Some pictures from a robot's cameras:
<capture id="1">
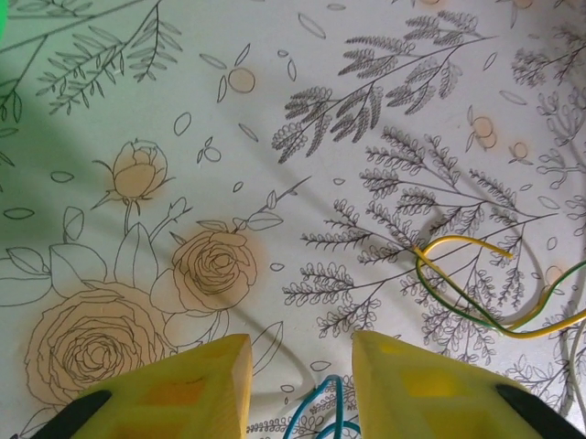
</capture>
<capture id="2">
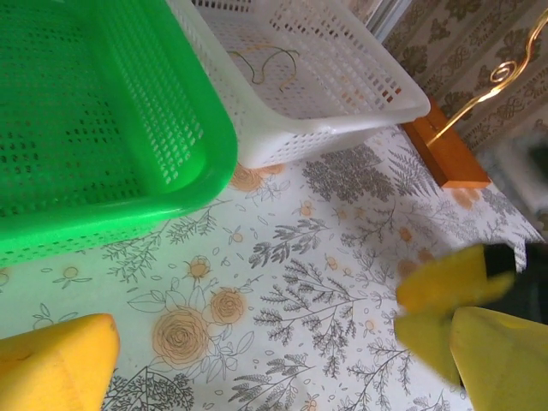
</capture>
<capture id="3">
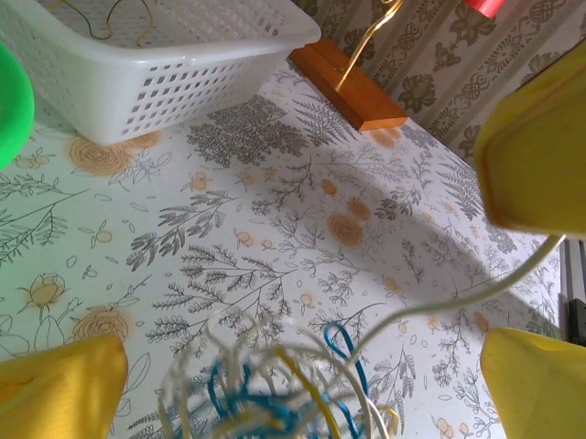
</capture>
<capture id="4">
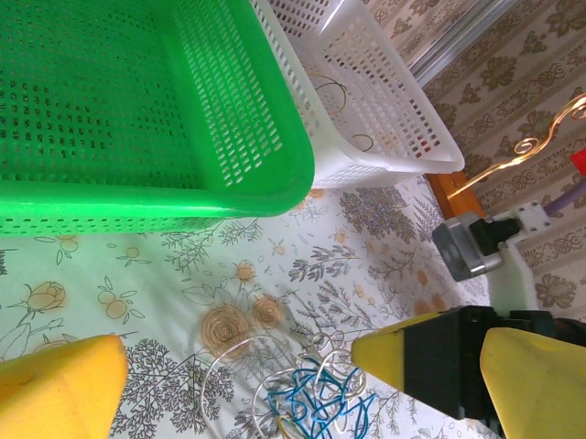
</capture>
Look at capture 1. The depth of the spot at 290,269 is 121mm.
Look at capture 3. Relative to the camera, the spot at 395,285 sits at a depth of 326mm.
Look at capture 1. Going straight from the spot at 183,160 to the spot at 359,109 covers 66mm.
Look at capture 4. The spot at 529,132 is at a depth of 683mm.
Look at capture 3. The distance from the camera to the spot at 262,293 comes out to 259mm.
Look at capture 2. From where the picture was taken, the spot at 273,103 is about 433mm away.
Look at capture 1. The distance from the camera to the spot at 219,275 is 116mm.
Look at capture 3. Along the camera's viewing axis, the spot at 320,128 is 447mm out.
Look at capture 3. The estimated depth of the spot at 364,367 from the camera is 256mm.
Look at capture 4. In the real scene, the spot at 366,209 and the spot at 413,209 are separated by 119mm, point to point.
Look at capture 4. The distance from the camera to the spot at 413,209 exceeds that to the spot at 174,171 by 236mm.
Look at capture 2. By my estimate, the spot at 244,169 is 355mm from the camera.
